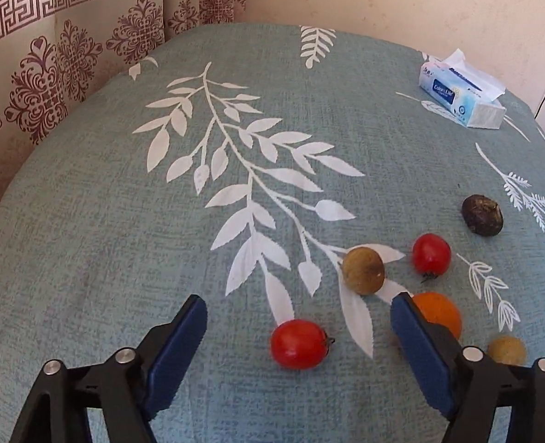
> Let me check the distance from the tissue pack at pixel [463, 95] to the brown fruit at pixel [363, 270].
0.32 meters
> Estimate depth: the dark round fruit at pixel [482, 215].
0.18 meters
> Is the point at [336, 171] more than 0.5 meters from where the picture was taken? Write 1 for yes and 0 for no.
0
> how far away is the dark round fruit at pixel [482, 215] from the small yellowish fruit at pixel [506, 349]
0.11 meters
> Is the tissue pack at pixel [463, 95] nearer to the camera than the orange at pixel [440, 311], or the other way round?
the orange
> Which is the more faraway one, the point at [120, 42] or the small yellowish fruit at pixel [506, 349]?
the point at [120, 42]
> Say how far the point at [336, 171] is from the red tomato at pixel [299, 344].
0.15 meters
